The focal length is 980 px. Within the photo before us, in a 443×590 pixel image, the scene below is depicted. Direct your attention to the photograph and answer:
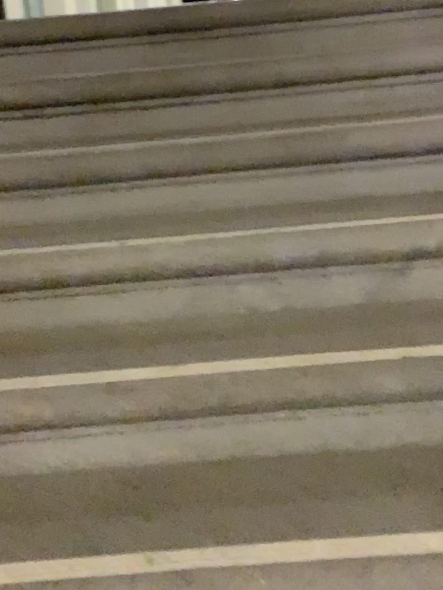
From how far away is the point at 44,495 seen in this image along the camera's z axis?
1502 mm

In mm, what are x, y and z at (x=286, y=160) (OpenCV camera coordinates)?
(141, -293, 2140)

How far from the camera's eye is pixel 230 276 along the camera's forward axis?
1.82 meters

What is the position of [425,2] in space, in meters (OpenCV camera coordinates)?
(0.54, -0.78, 2.59)

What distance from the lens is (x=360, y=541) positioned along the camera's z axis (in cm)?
126

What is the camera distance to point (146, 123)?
7.46ft

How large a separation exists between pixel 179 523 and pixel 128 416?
0.77 feet

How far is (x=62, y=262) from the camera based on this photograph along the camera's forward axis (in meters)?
1.86

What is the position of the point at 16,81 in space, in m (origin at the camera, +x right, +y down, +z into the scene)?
(-0.51, -0.54, 2.48)

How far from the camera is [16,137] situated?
7.33ft

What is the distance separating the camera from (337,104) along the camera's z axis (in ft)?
7.55

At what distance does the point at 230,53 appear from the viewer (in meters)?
2.45

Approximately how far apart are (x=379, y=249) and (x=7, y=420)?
72cm

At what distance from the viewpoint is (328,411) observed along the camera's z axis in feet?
5.04
